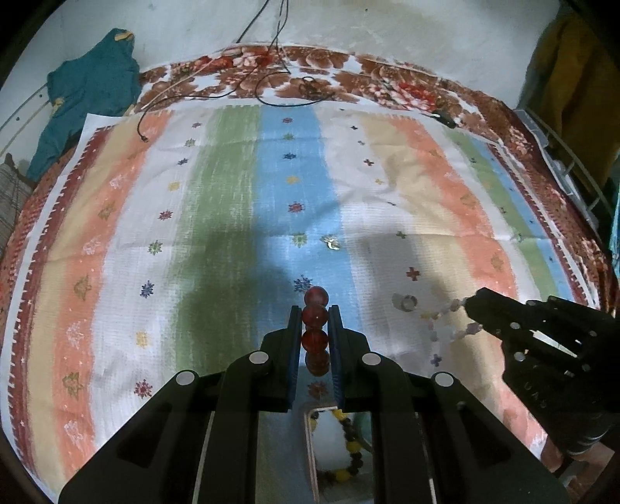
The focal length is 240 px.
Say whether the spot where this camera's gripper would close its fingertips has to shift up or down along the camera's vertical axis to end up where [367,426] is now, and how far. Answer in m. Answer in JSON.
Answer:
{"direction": "down", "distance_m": 0.138}

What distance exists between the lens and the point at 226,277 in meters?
0.26

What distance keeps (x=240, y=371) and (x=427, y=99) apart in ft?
2.90

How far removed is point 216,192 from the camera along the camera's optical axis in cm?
32.1

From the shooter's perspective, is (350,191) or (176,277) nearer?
(176,277)

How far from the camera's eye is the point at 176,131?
15.27 inches

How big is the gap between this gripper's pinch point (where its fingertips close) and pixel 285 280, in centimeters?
14.2

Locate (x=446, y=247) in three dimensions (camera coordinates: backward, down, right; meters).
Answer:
(-0.321, -0.013, 0.200)

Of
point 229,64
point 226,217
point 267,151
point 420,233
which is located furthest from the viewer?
point 229,64

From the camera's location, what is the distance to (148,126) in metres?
0.39

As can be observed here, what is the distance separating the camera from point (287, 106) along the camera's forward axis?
0.48m

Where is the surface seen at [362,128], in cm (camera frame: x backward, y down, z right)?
(-46.4, -28.0, 10.7)

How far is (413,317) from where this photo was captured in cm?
26.2

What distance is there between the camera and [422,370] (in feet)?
0.76

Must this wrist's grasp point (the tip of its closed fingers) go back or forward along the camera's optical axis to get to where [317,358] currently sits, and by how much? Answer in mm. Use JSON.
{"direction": "back", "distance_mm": 20}

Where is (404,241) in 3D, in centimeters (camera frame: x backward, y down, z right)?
(-31.4, -2.0, 12.5)

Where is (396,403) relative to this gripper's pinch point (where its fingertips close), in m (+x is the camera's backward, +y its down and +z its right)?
(0.074, 0.008, 0.024)

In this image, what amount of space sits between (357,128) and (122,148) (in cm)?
52.4

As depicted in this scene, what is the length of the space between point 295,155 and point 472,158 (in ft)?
1.59

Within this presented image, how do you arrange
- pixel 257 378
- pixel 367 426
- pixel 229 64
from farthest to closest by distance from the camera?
pixel 229 64 > pixel 367 426 > pixel 257 378

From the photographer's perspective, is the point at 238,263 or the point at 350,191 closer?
the point at 238,263

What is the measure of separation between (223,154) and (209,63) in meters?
0.52

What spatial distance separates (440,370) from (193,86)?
839mm

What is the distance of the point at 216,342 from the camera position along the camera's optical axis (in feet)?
0.71

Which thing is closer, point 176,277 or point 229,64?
point 176,277

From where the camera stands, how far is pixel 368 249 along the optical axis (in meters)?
0.30

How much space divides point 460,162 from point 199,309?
1.998 feet
